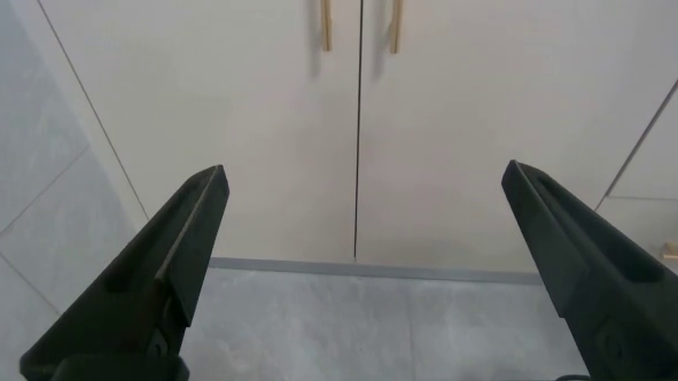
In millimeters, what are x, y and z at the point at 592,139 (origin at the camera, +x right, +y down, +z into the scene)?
(353, -71, 507)

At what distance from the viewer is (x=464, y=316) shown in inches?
30.18

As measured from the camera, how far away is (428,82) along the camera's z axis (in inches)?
18.63

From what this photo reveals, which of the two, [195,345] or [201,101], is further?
[195,345]

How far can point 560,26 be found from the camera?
0.417 m

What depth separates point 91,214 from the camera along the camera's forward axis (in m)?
0.591

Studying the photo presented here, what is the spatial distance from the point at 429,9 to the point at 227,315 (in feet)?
2.223

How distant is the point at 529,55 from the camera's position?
1.448 ft

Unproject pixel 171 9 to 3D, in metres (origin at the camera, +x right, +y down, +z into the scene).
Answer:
(-0.201, -0.216, 0.435)

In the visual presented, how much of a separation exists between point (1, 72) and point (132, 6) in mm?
180

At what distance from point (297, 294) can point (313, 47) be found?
0.539m

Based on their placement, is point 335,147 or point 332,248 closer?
point 335,147

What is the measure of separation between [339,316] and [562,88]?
574 millimetres

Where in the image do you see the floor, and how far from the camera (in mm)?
(364, 325), 753 mm

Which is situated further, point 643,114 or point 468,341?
point 468,341

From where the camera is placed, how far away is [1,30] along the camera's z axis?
1.424ft

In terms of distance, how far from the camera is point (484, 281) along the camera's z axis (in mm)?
824

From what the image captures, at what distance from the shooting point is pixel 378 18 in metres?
0.427
